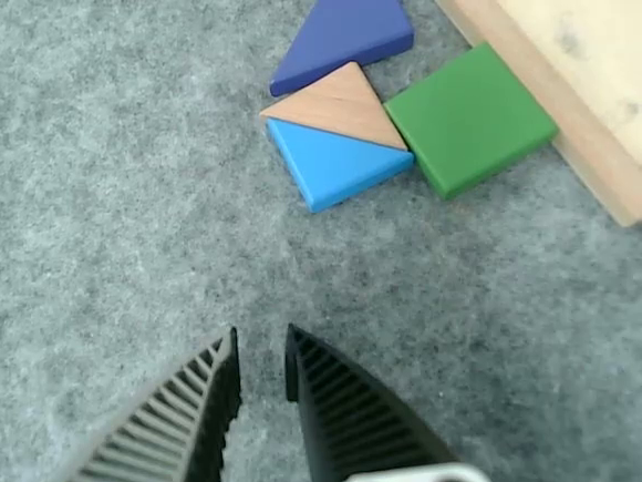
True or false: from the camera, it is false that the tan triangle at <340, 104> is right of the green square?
true
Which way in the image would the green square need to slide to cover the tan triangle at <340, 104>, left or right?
left
